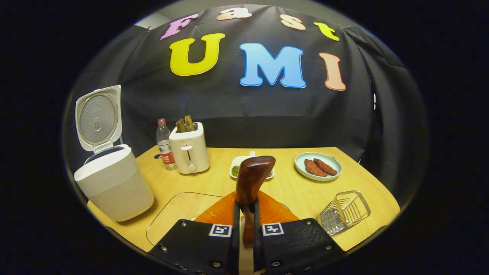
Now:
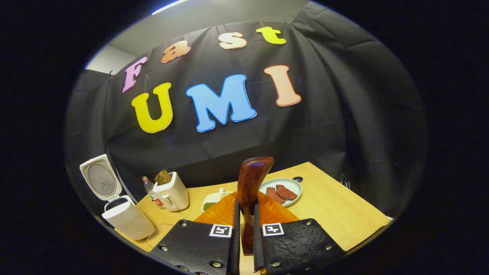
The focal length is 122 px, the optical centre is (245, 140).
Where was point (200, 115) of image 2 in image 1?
[249, 69]
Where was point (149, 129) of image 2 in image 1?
[181, 72]
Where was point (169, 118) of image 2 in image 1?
[211, 64]
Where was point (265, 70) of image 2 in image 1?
[319, 53]
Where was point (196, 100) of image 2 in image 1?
[249, 55]
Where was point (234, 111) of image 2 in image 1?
[285, 76]
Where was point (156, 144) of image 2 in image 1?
[184, 90]
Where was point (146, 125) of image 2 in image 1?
[178, 67]
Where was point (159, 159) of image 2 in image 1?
[182, 106]
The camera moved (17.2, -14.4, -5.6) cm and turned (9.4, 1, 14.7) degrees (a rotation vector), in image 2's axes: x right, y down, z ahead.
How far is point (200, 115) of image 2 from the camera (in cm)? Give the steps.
Match in image 1: (249, 69)
Lens distortion: too large to triangulate
Depth by eye ≈ 62.7 cm
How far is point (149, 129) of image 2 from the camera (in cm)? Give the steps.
Match in image 1: (181, 72)
Lens distortion: too large to triangulate
Depth by eye ≈ 59.6 cm
